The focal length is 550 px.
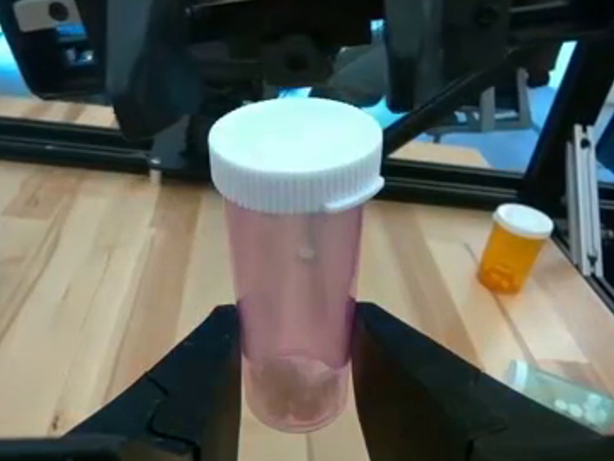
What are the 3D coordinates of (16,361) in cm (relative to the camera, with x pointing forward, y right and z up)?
(33.1, -18.6, -8.4)

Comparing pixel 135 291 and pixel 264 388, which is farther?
pixel 135 291

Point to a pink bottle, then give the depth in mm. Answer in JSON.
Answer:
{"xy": [295, 264], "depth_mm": 87}

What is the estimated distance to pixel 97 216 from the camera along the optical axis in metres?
0.491

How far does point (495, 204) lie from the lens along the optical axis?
2.090ft

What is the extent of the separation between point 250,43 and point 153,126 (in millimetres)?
84

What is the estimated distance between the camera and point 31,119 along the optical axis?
0.603 m

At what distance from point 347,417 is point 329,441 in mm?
23

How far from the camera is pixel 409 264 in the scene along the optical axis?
0.511 metres

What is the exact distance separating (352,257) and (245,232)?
1.9 centimetres

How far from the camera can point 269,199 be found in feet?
0.259

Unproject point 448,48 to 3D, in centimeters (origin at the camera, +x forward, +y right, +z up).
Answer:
(15.7, 3.8, 5.0)

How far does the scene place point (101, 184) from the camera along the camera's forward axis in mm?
541

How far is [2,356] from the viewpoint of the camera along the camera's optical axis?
13.10 inches

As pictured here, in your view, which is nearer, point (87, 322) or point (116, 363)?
point (116, 363)

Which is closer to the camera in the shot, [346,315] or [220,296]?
[346,315]

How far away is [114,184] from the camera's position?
546mm

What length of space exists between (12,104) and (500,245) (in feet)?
1.937
